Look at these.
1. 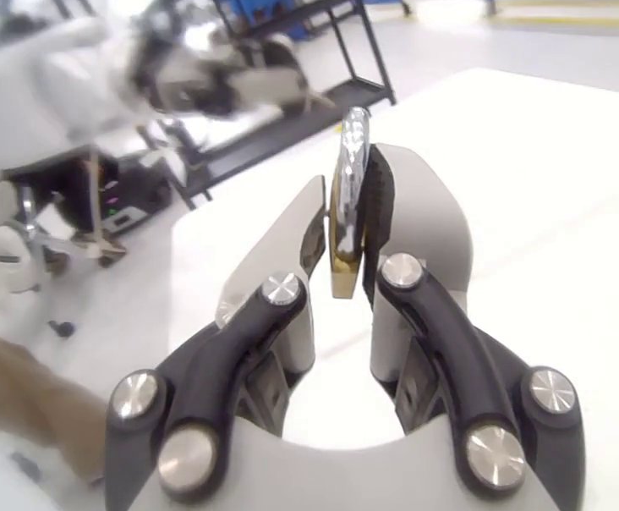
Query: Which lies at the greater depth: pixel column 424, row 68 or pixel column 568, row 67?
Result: pixel column 424, row 68
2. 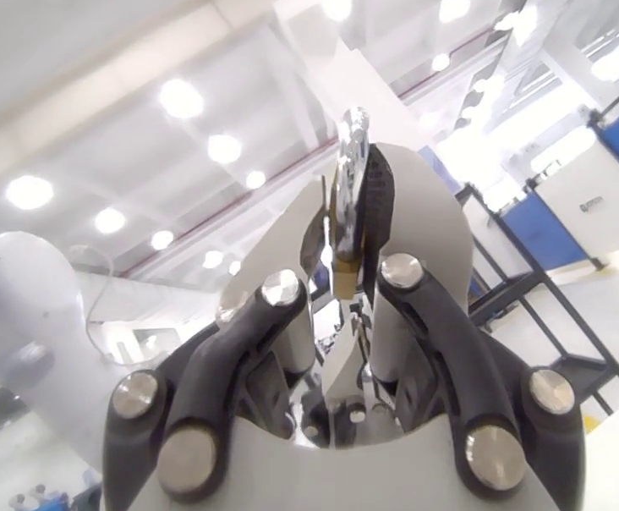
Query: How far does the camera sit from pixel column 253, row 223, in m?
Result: about 5.66 m
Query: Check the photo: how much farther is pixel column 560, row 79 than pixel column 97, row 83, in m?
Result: about 1.98 m
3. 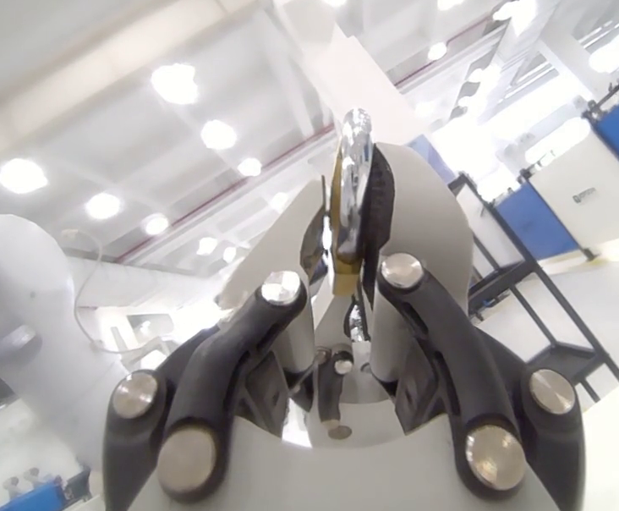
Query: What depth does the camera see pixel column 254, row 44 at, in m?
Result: about 3.08 m
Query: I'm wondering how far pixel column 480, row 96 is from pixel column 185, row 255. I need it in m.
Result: about 4.57 m
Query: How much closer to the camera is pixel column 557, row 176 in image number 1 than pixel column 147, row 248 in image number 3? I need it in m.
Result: 4.73 m
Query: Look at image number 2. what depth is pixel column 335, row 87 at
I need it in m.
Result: about 2.77 m
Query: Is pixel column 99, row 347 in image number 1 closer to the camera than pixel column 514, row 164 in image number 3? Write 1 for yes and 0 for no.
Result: 1
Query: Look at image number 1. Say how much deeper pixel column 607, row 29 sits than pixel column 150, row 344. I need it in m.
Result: about 0.26 m
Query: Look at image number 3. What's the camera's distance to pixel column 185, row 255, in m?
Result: about 5.86 m
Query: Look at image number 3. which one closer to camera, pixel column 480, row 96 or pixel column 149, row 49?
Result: pixel column 149, row 49
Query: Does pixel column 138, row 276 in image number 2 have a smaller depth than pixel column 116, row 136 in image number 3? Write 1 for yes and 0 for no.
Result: 0
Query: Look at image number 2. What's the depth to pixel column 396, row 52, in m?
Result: about 3.78 m
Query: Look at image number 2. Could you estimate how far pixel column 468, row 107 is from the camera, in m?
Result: about 5.12 m
